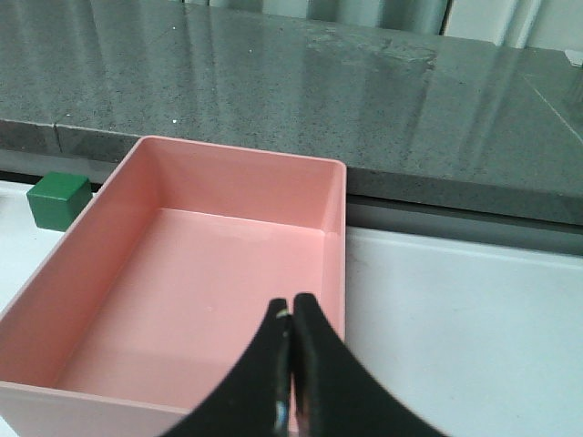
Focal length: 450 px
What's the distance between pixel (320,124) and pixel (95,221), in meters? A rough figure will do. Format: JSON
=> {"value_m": 0.32}
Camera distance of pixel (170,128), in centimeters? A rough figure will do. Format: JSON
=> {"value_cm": 56}
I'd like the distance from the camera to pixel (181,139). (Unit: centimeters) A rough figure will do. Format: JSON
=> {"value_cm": 51}
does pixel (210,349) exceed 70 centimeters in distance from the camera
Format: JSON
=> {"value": false}
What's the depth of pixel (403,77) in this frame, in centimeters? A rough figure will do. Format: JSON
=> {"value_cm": 79}
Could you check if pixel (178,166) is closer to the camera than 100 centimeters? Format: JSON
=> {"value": true}
